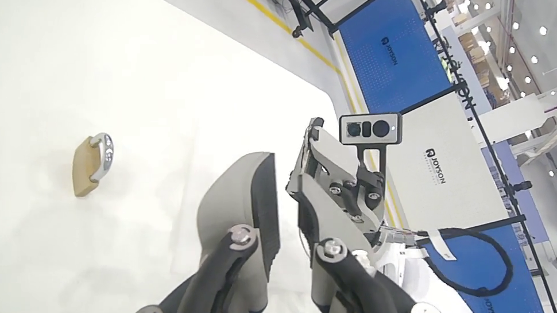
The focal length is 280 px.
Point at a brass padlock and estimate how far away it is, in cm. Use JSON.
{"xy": [95, 153], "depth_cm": 22.4}
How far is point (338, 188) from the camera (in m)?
0.217
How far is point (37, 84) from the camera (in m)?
0.230
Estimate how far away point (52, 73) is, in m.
0.243
